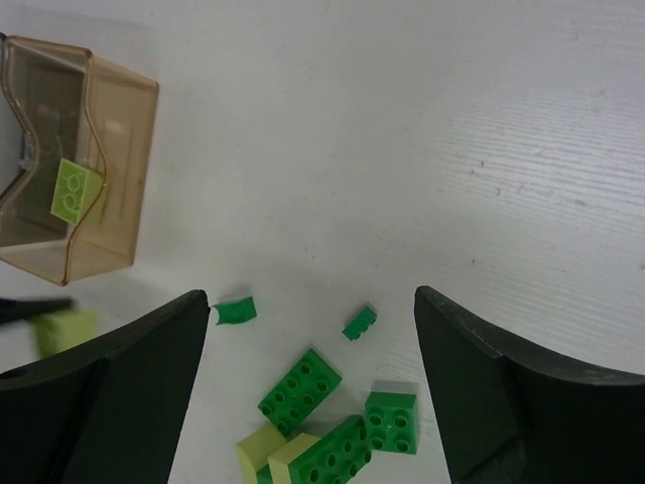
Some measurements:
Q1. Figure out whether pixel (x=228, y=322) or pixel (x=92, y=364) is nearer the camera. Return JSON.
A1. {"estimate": "pixel (x=92, y=364)"}

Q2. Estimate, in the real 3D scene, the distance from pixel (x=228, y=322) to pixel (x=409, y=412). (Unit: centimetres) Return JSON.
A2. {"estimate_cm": 14.3}

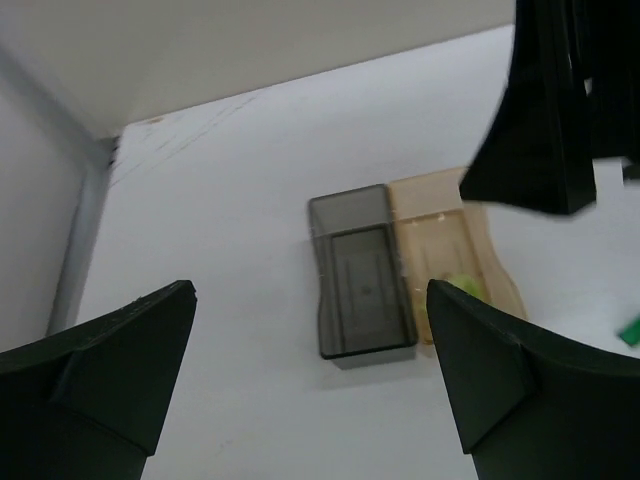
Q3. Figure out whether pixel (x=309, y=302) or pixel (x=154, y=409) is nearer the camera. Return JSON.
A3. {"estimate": "pixel (x=154, y=409)"}

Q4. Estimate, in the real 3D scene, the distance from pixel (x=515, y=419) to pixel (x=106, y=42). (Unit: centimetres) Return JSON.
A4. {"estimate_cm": 63.5}

